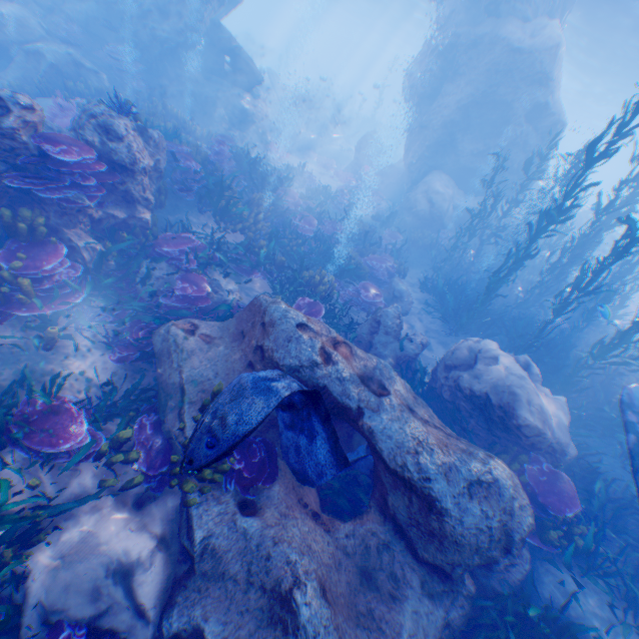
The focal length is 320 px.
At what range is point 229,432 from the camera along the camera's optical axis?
335cm

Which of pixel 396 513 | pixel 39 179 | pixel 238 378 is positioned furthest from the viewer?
pixel 39 179

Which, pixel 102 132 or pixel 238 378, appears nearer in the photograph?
pixel 238 378

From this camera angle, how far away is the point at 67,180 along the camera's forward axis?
586 cm

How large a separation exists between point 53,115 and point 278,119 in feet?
69.7

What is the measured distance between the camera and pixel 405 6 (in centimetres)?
3172

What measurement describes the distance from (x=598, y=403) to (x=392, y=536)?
28.9 ft

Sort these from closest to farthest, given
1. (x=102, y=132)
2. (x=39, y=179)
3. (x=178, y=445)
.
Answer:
1. (x=178, y=445)
2. (x=39, y=179)
3. (x=102, y=132)

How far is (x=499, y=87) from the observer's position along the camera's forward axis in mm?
15499

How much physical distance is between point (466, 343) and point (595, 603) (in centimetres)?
521

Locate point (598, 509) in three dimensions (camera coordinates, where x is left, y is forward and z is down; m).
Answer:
(-6.26, 7.18, 4.26)

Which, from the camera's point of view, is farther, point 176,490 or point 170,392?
point 170,392

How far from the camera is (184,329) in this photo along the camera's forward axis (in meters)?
6.21

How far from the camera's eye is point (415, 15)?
3326 cm

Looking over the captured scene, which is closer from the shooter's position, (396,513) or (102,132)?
(396,513)

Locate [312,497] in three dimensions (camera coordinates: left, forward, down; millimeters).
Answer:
(107, 5417, 3007)

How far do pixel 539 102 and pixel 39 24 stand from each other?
21.9m

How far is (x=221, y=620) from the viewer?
387 cm

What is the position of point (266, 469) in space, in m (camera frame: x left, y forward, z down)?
(0.82, 5.04, 2.36)

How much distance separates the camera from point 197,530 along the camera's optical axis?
4.32 m

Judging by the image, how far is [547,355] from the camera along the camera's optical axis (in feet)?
34.4

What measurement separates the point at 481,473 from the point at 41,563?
18.9 ft

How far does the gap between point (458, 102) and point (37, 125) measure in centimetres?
1804
